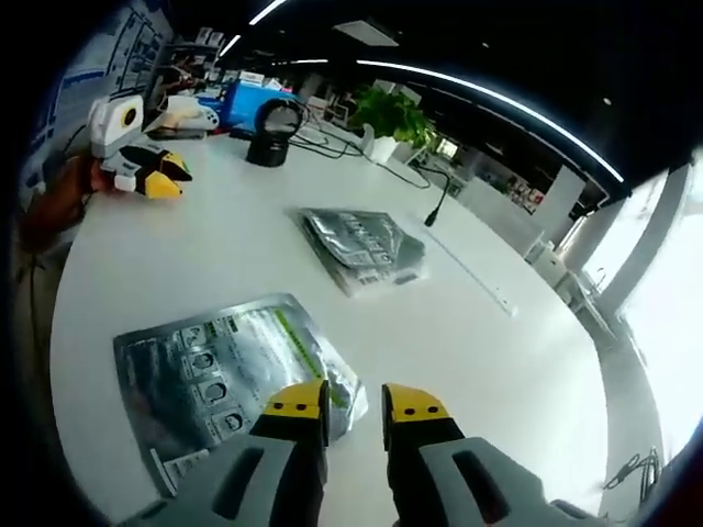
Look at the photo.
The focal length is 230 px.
Of the stand at (x=275, y=115) and the spot at pixel (x=264, y=331), which sits deeper in the scene? stand at (x=275, y=115)
distance camera the white table at (x=483, y=329)
In centimeters, please. Just the number. 27.5
What distance is there between the stand at (x=275, y=115) and the white table at (x=483, y=329) in centimeters? Just the number. 48.3
Has the silvery printed sheet pack at (x=225, y=368) got more than 5 cm of space between it and the camera? Write 1 for yes and 0 for no. 1
Which object lies further away from the lens, the spot at pixel (x=197, y=384) or the spot at pixel (x=187, y=253)? spot at pixel (x=187, y=253)
Compared with the spot at pixel (x=488, y=137), is the spot at pixel (x=370, y=394) farther from the camera? Write 1 for yes and 0 for no. 0
